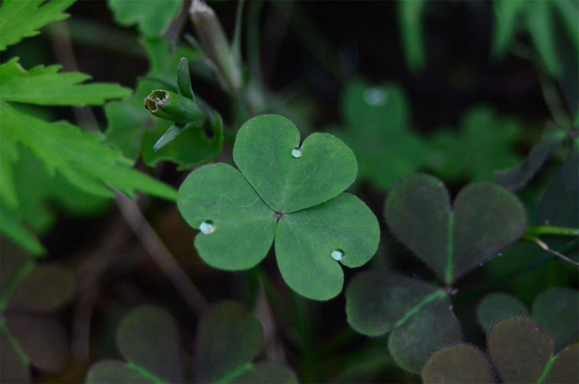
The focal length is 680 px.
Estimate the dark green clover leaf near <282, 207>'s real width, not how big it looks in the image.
The dark green clover leaf near <282, 207> is roughly 0.8 inches across.
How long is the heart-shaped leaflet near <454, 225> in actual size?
Based on the photo, the length of the heart-shaped leaflet near <454, 225> is estimated at 0.6 inches.
